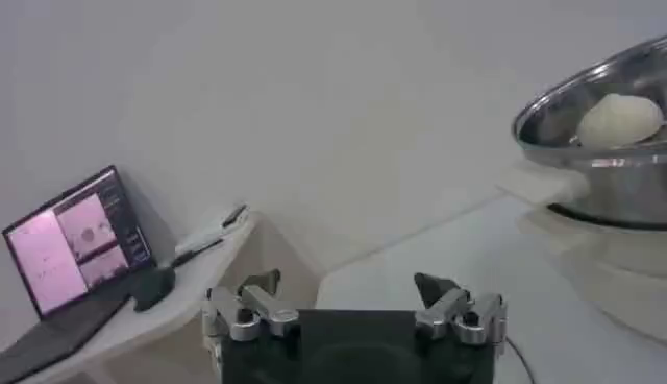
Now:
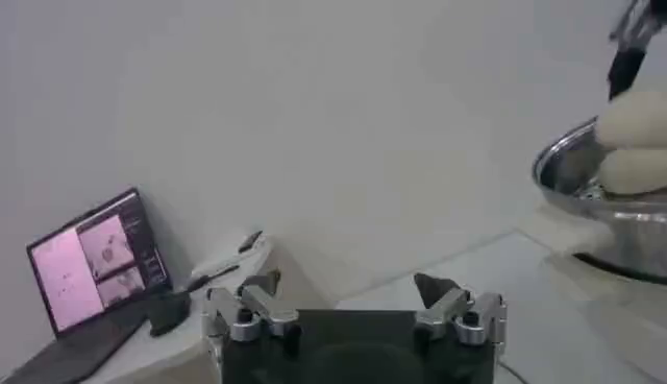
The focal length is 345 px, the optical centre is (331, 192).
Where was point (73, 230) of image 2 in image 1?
[50, 211]
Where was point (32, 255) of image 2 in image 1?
[9, 239]
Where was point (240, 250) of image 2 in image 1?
[224, 225]
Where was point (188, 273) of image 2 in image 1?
[171, 250]
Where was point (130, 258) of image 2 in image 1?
[112, 237]
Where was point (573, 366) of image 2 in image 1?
[551, 320]
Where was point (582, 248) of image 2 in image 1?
[556, 199]
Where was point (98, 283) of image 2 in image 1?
[80, 264]
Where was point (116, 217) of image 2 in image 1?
[94, 196]
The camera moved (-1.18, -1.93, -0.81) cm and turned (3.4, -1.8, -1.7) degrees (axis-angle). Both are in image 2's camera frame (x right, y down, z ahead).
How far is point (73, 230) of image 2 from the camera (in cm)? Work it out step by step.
Same point in image 1: (50, 211)
Lens distortion: small
Corrected for the turn = (50, 211) rotated by (-3.4, 1.8, 1.7) degrees = (66, 223)
Disparity in x = 66 - 73 = -7 px, too small to triangulate
Estimated depth ≈ 84.7 cm
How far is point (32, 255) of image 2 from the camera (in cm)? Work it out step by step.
Same point in image 1: (9, 239)
Lens distortion: small
Corrected for the turn = (9, 239) rotated by (-3.4, 1.8, 1.7) degrees = (24, 249)
Disparity in x = 24 - 32 = -8 px, too small to triangulate
Estimated depth ≈ 88.1 cm
